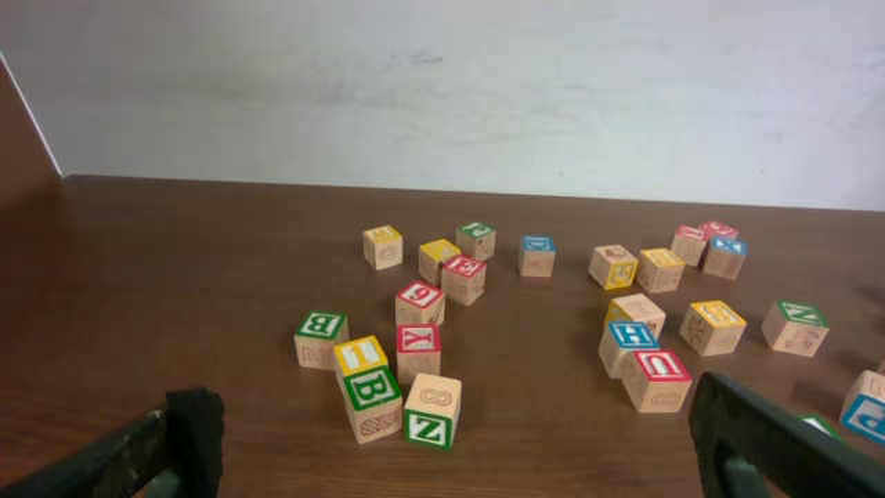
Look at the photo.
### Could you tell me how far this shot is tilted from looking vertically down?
60°

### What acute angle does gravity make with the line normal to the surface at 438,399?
1°

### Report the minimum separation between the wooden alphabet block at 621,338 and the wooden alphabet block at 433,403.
4.8in

